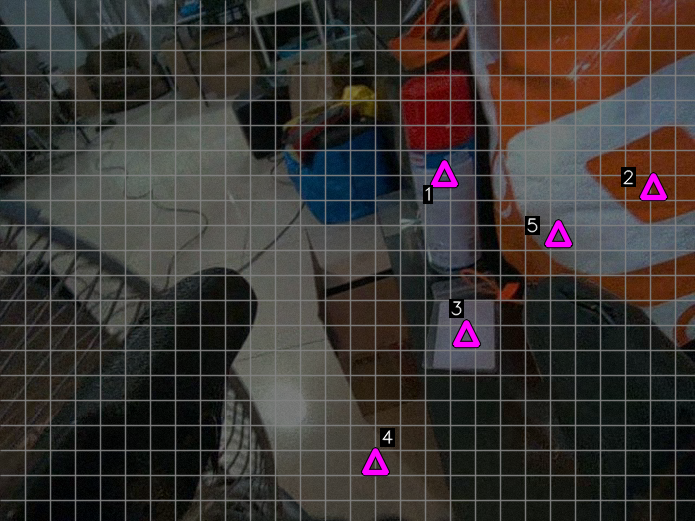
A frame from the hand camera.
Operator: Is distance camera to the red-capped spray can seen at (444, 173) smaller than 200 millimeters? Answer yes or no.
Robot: no
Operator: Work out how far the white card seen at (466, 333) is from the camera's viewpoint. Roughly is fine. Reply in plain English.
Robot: Roughly 406 millimeters from the viewpoint.
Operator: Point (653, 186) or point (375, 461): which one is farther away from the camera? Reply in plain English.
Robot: I'd go with point (375, 461).
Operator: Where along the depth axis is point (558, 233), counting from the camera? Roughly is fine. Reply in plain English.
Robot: Maybe 314 millimeters.
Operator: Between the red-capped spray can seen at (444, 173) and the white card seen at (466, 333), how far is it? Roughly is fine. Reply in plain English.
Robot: That's roughly 149 millimeters.
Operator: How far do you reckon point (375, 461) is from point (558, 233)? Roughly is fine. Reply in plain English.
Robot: Estimated: 774 millimeters.
